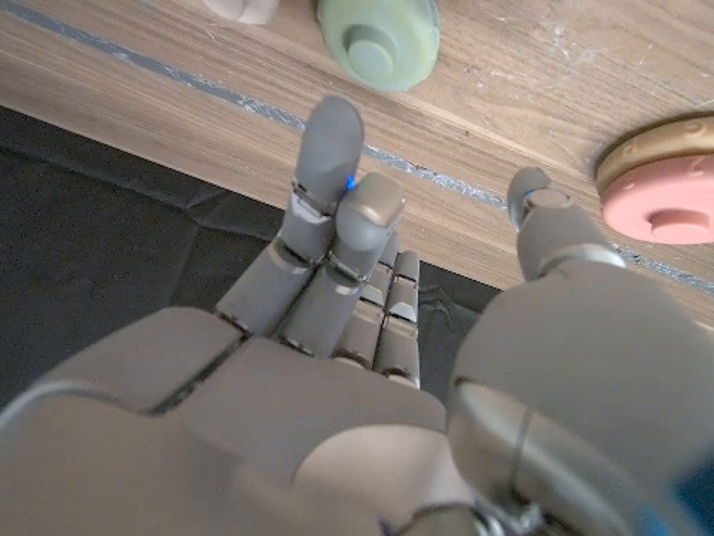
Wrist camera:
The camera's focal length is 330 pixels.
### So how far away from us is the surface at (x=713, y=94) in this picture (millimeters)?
153 mm

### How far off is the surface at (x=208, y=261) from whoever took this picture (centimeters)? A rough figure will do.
51 cm

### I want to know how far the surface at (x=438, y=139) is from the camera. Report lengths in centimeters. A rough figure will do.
25 cm

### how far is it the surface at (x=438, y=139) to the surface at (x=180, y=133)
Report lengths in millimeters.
300 mm

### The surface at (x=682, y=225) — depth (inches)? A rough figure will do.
7 in

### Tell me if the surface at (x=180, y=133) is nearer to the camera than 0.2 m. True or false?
False

